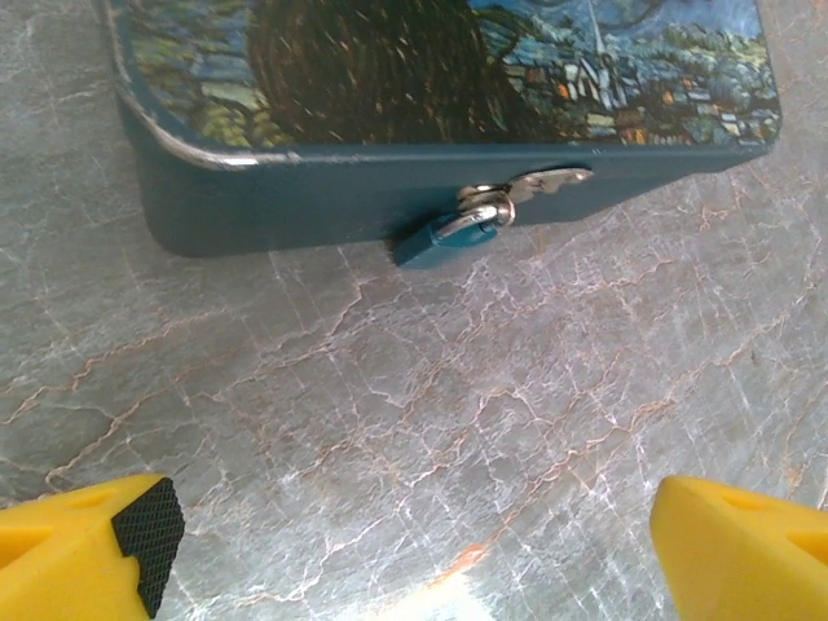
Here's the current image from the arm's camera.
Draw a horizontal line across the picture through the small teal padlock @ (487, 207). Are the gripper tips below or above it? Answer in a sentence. In the picture, the gripper tips are below the small teal padlock @ (487, 207).
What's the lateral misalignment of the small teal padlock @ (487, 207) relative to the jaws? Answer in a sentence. The left/right gap between the gripper fingers and the small teal padlock @ (487, 207) measures 18 mm right.
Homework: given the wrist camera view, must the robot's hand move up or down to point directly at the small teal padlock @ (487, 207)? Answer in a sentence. Judging by the wrist camera, the tool tip reaches alignment with the small teal padlock @ (487, 207) by moving up.
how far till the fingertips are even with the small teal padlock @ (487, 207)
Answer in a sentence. Looking down the gripper's axis, the fingertips are behind the small teal padlock @ (487, 207) by 59 mm.
